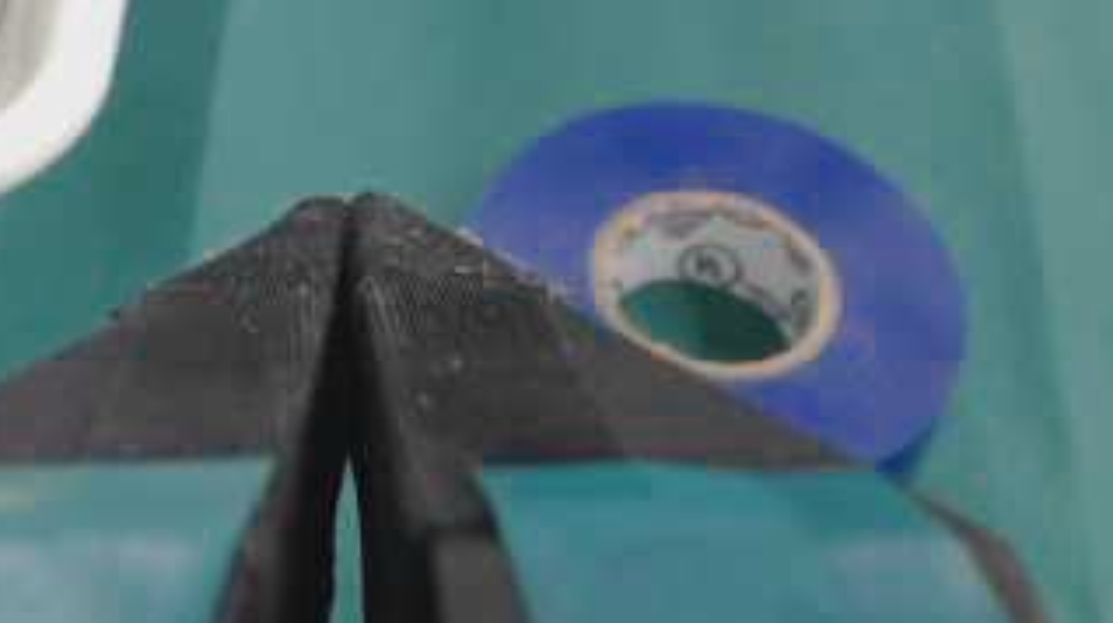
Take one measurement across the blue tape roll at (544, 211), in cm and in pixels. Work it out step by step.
Real size: about 6.4 cm
Opposite edges: (547, 134), (960, 364)
Size in pixels = sqrt((960 - 547)^2 + (364 - 134)^2) = 473 px
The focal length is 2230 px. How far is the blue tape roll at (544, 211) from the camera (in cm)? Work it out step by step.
Distance from the camera = focal length * real size / size in pixels = 2230 * 6.4 / 473 = 30.2 cm
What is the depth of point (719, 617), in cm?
8.0
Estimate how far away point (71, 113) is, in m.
0.279
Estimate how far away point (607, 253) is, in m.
0.297
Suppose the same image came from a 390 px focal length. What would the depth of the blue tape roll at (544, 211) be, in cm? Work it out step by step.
Distance from the camera = focal length * real size / size in pixels = 390 * 6.4 / 473 = 5.3 cm
